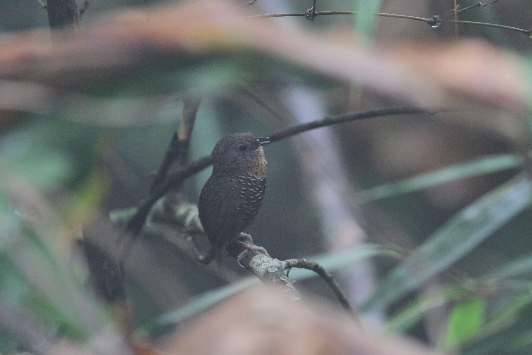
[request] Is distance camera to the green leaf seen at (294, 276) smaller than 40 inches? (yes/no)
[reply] yes
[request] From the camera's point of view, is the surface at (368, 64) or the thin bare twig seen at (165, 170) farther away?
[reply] the thin bare twig seen at (165, 170)
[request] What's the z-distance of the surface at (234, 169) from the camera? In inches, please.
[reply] 18.0 inches
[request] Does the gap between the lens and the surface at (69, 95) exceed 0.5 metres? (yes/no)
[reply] no
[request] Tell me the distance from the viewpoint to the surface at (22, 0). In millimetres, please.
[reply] 602 millimetres
